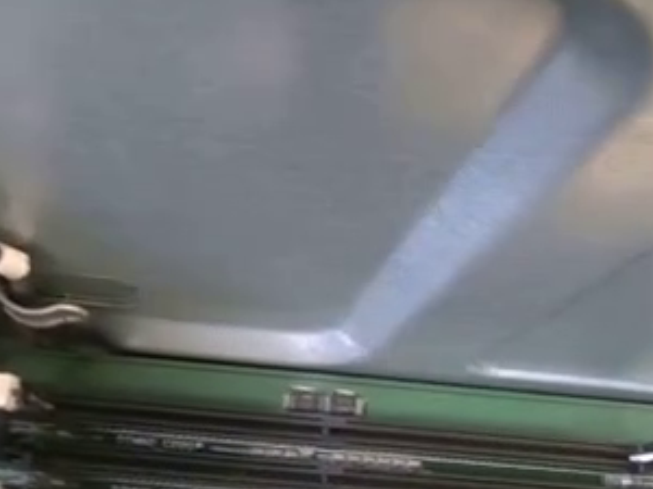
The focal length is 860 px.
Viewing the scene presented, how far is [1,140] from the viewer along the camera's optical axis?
0.104m

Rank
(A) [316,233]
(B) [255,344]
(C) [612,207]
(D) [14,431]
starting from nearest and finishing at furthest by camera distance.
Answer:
(C) [612,207], (A) [316,233], (D) [14,431], (B) [255,344]

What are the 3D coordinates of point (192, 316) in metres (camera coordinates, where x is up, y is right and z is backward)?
(-0.014, -0.027, -0.171)

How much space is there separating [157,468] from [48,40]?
0.365ft

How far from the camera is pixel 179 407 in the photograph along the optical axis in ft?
0.586

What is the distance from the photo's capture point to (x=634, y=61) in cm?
8.1

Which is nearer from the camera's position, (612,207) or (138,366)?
(612,207)

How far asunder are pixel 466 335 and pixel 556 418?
4.5cm

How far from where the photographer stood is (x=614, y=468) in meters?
0.191

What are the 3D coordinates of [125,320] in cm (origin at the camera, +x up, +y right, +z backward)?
(-1.6, -4.1, -17.2)

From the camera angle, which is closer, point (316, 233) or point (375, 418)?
point (316, 233)

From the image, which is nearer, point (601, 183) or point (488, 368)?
point (601, 183)

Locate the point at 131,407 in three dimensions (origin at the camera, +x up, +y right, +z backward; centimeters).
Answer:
(-3.4, -4.1, -17.7)

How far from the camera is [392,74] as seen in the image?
89mm

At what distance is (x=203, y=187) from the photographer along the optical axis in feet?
0.381

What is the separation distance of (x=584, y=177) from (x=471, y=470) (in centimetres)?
10.1

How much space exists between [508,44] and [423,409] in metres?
0.119

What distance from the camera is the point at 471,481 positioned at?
0.185 m

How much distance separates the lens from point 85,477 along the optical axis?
17.0cm

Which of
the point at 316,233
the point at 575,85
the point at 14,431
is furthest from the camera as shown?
the point at 14,431

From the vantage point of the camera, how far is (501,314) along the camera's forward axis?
0.149 meters

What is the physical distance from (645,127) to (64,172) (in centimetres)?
7.0
